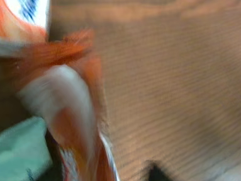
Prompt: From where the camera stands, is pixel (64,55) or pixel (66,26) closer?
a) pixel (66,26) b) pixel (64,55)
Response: b

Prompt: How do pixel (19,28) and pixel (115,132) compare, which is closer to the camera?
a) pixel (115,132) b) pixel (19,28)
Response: b

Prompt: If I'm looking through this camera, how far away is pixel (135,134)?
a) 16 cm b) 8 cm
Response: a

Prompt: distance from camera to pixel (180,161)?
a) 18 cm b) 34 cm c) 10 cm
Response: a

